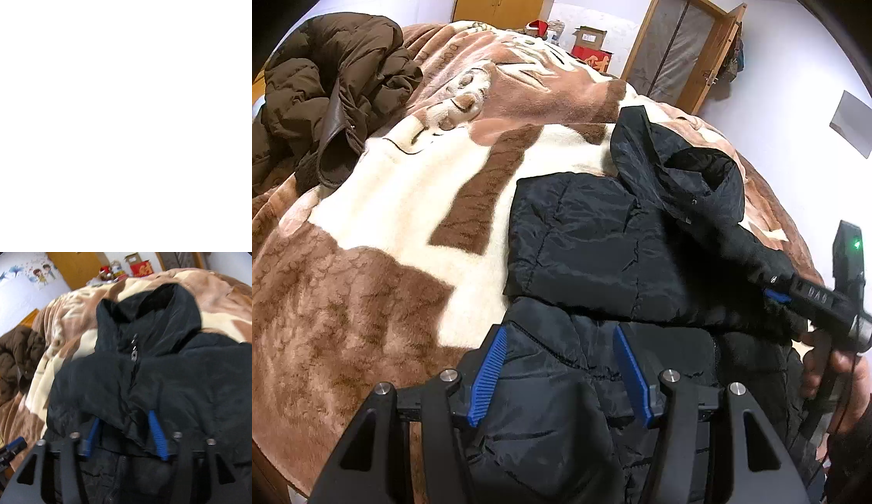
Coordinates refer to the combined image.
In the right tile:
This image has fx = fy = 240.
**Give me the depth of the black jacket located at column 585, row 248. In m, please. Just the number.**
0.227

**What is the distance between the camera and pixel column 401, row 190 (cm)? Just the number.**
25.7

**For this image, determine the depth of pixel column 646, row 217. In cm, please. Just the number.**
26.1

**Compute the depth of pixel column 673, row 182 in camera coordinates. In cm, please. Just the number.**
32.7

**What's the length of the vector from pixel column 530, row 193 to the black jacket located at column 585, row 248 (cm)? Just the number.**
8.7

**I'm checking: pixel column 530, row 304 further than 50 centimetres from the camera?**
nope

